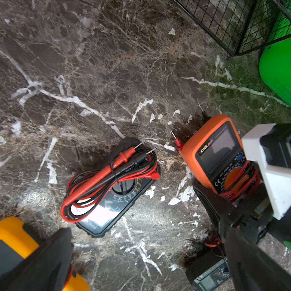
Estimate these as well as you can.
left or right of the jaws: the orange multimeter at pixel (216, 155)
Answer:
right
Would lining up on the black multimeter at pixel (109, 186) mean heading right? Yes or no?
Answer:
no
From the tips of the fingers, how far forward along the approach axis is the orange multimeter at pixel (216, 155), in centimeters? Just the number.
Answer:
13.0
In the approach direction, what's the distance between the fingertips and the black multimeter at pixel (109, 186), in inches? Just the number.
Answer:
3.1
